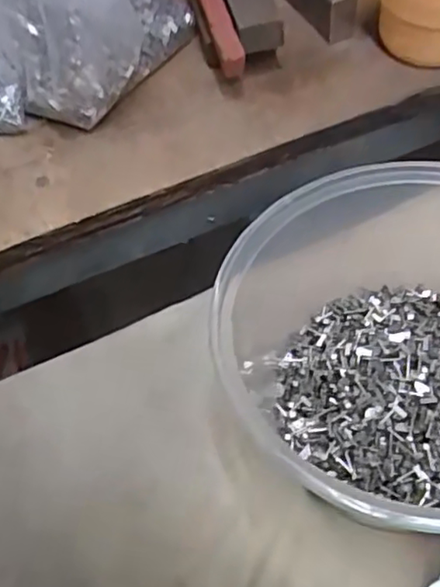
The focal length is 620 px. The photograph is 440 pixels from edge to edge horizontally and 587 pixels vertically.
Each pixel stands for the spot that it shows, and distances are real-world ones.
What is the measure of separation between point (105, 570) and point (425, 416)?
136 millimetres

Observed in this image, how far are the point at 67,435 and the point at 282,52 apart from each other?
24.6cm

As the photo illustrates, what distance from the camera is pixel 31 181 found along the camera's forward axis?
32.4cm

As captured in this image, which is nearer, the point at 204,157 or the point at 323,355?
the point at 323,355

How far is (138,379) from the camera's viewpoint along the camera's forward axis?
0.29m

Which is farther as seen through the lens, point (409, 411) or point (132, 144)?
point (132, 144)

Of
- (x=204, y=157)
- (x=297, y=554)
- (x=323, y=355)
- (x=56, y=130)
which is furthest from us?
(x=56, y=130)

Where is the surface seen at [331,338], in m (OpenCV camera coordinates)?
(0.047, 0.019, 0.259)

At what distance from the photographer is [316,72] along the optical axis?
352mm

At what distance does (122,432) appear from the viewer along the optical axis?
27.1 centimetres

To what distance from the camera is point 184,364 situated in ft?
0.94

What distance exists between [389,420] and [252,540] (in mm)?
70

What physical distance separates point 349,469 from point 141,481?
85 millimetres

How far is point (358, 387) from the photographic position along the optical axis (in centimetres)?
24.0

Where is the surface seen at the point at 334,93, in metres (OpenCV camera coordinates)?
(0.061, -0.106, 0.338)

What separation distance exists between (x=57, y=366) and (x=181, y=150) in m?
0.12

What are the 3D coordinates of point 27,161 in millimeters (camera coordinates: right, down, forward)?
(-98, -67, 330)

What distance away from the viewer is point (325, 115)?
331mm

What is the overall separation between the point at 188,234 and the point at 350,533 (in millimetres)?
203

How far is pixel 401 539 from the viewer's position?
0.754 feet

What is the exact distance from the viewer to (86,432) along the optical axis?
0.898 feet

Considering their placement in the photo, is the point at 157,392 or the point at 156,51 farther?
the point at 156,51

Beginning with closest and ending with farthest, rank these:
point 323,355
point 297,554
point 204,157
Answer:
point 297,554, point 323,355, point 204,157
